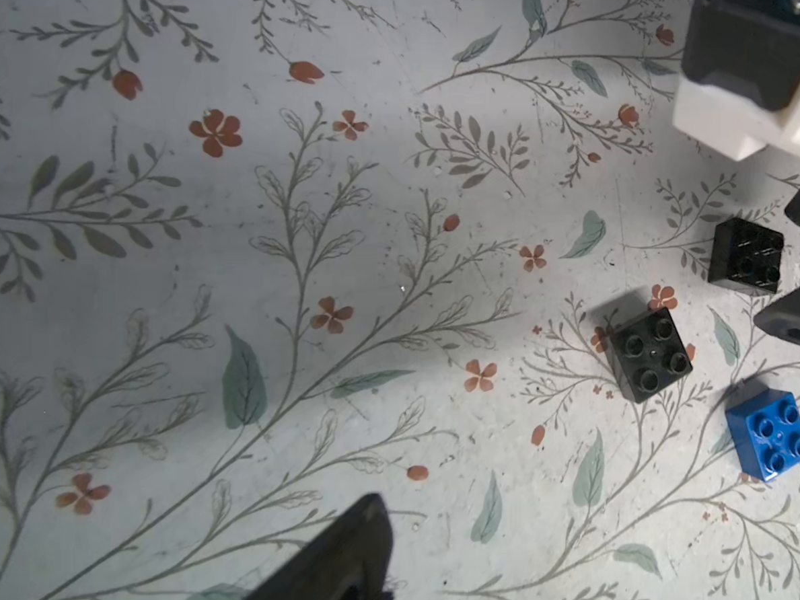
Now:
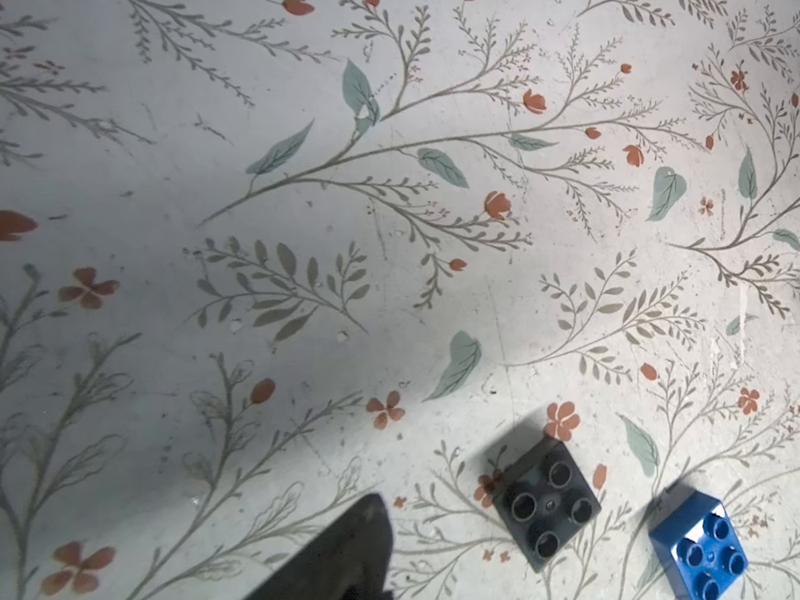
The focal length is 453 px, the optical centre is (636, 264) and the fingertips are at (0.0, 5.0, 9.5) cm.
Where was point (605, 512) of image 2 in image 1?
[690, 383]
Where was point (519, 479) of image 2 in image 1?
[630, 328]
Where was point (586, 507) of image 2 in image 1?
[682, 362]
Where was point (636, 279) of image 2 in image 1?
[735, 198]
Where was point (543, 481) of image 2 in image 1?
[650, 332]
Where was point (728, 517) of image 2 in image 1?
[797, 410]
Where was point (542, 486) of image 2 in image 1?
[649, 337]
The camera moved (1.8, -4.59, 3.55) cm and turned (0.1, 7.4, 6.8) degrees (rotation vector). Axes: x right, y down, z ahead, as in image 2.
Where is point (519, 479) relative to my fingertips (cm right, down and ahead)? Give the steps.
Same point in image 1: (630, 328)
Lens distortion: small
Without the rotation = (630, 328) rotated by (-0.1, -7.4, -6.8) degrees = (579, 333)
Shift in y = 333 − 479 = -146 px
Pixels from centre = 333 − 264 = 69 px
Depth = (focal length × move down − pixels from centre × move ahead) / shift = (453 × (-4.59) − 69 × 3.55) / (-146) = (-2079.27 − 244.95) / (-146) = -2324.22 / (-146) = 15.9 cm
Right of the camera ≈ -4.1 cm
Down from the camera ≈ 7.1 cm
Offset = (right, down, depth) − fingertips = (-4.1, 7.1, 15.9) − (0.0, 5.0, 9.5) = (-4.1, 2.1, 6.4) cm
Between the fingers? no
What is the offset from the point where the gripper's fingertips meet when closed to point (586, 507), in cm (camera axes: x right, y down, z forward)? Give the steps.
Same point in image 1: (682, 362)
Lens distortion: small
Without the rotation = (682, 362) rotated by (-0.1, -7.4, -6.8) degrees = (635, 360)
Shift in y = 360 − 507 = -147 px
Pixels from centre = 360 − 264 = 96 px
Depth = (focal length × move down − pixels from centre × move ahead) / shift = (453 × (-4.59) − 96 × 3.55) / (-147) = (-2079.27 − 340.8) / (-147) = -2420.07 / (-147) = 16.5 cm
Right of the camera ≈ -1.8 cm
Down from the camera ≈ 8.3 cm
Offset = (right, down, depth) − fingertips = (-1.8, 8.3, 16.5) − (0.0, 5.0, 9.5) = (-1.8, 3.3, 7.0) cm
Between the fingers? no
